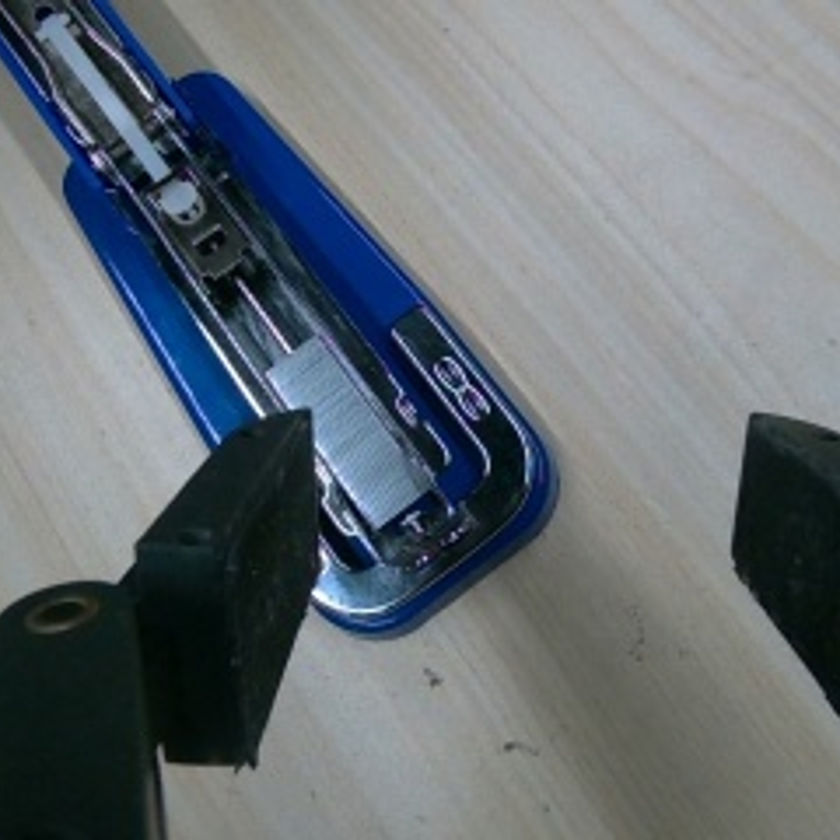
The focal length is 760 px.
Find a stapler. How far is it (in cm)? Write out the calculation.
Pixel: (288, 323)
Edges: (140, 330), (335, 200)
Size in the image = √((335 - 140)² + (330 - 200)²) = 234 px
Actual size ≈ 5.2 cm
Depth = focal length × actual size / size in the image = 760 × 5.2 / 234 = 16.9 cm
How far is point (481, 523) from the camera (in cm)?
15.4
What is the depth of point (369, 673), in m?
0.157
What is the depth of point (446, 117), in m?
0.181
